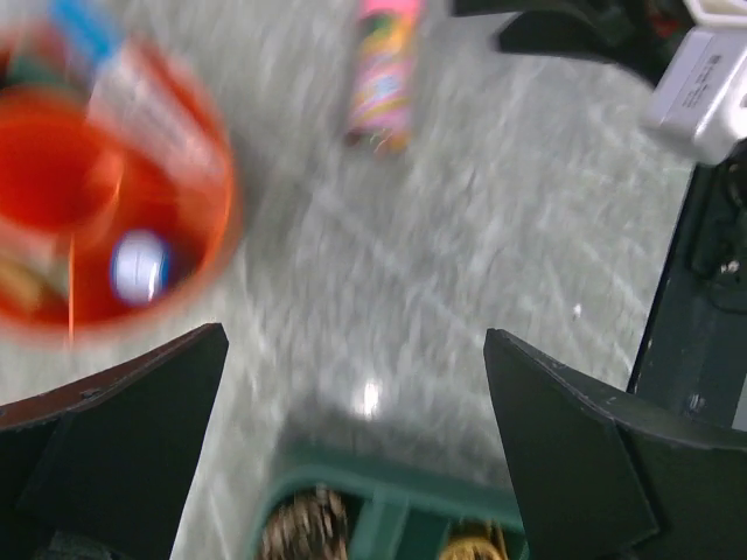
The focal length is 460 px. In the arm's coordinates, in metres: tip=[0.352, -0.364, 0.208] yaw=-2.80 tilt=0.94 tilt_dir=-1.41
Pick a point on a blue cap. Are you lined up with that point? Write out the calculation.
Blue cap: at (89, 29)
Spot straight below the gripper: (305, 315)
Offset right in the picture ≈ -0.108 m
Offset up in the picture ≈ 0.132 m
Picture right, in the arm's axes = (cos(yaw), sin(yaw)) = (cos(-2.80), sin(-2.80)) = (-0.942, -0.335)
Picture up, in the arm's axes = (-sin(yaw), cos(yaw)) = (0.335, -0.942)
Move = offset right × picture right + offset up × picture up = -0.108 × (-0.942, -0.335) + 0.132 × (0.335, -0.942) = (0.146, -0.088) m
New position = tip + move = (0.352, -0.364) + (0.146, -0.088) = (0.498, -0.452) m
Distance to move = √(0.146² + (-0.088)²) = 0.170 m
Lined up (within 0.02 m)? 0.170 ≥ 0.02, so no
